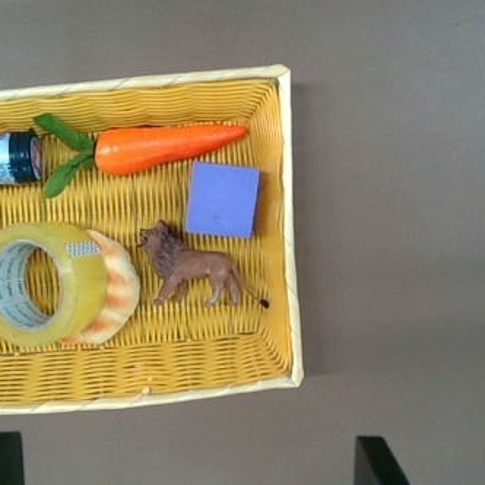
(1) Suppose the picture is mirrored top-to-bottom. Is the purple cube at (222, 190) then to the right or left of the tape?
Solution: Right
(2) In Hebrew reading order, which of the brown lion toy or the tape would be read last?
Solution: The tape
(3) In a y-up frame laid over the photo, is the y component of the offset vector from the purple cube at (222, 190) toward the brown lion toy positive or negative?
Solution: Negative
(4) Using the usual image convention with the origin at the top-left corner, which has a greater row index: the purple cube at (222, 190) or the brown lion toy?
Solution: The brown lion toy
